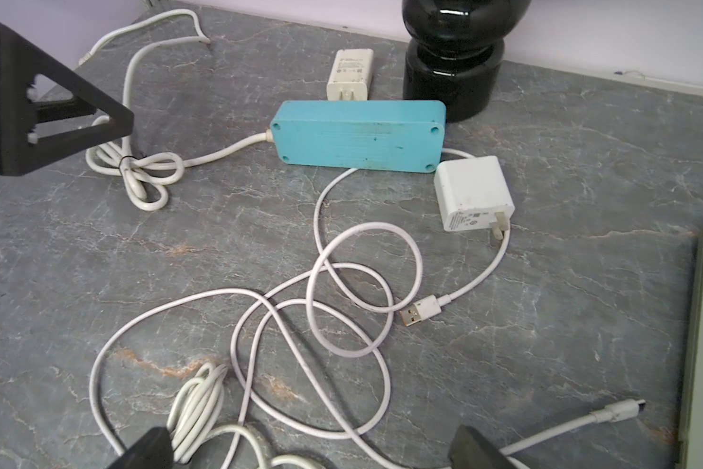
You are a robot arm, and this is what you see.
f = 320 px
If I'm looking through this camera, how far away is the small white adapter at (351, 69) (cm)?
34.1 cm
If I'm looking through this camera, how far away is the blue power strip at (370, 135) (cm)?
27.6 cm
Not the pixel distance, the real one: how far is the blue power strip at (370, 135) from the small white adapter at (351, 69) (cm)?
11.2 cm
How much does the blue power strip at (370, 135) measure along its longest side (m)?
0.151 m
